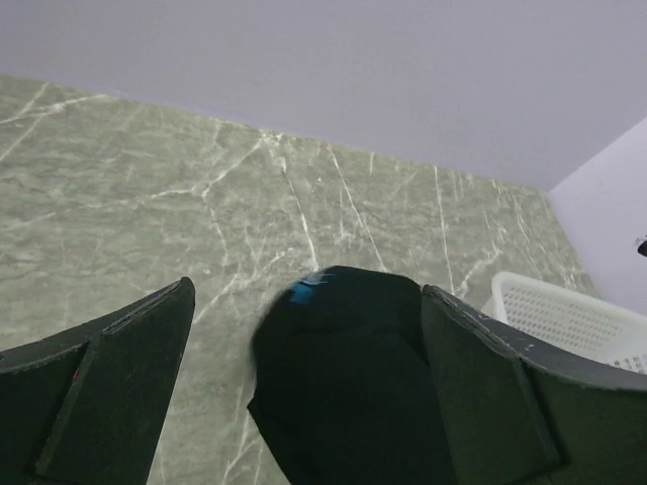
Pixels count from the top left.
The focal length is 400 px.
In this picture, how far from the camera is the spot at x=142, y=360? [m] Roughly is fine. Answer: That's 0.11 m.
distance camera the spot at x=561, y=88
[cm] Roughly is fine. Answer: 68 cm or so.
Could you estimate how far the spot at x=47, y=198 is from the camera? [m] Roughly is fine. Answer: The depth is 0.44 m.
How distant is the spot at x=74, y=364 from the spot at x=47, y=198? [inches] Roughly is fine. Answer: I'd say 18 in.
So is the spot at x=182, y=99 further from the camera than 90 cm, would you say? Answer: no
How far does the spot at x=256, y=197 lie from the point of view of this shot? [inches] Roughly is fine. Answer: Depth: 22 in.
